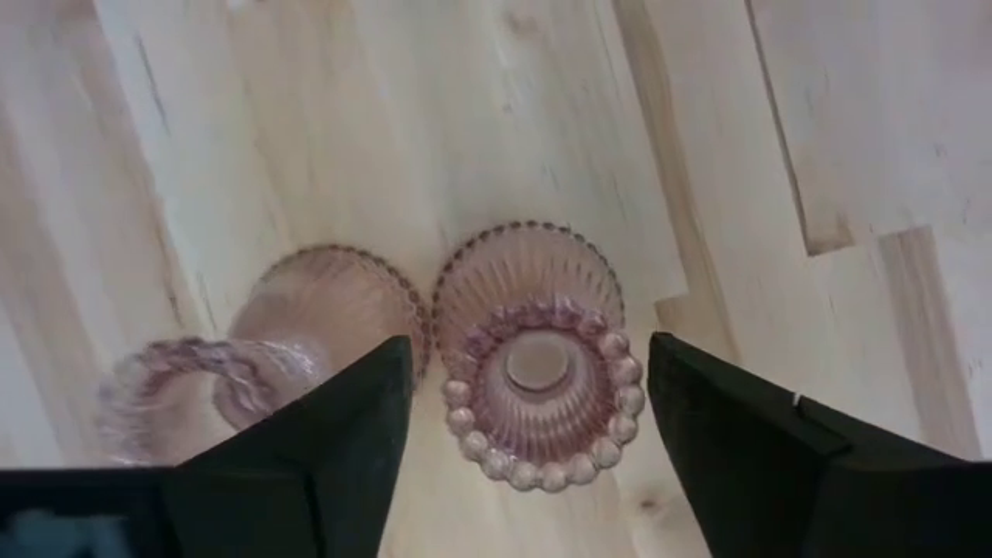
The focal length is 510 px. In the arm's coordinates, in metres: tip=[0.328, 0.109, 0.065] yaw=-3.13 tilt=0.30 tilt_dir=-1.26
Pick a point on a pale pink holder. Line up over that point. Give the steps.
Pale pink holder: pixel (543, 386)
Spot straight below the gripper: (543, 365)
Error right in the image ~ 0.000 m
Error up in the image ~ -0.004 m
Image right, in the arm's axes = (cos(yaw), sin(yaw)) = (cos(-3.13), sin(-3.13)) = (-1.000, -0.012)
Image up, in the arm's axes = (-sin(yaw), cos(yaw)) = (0.012, -1.000)
Move = error right * image right + error up * image up = 0.000 * (-1.000, -0.012) + (-0.004) * (0.012, -1.000) = (0.000, 0.004) m
Target = tip + move = (0.328, 0.109) + (0.000, 0.004) = (0.328, 0.113) m
Length of the move = sqrt(0.000**2 + 0.004**2) = 0.004 m
Lined up already (within 0.02 m)? 0.004 < 0.02, so yes
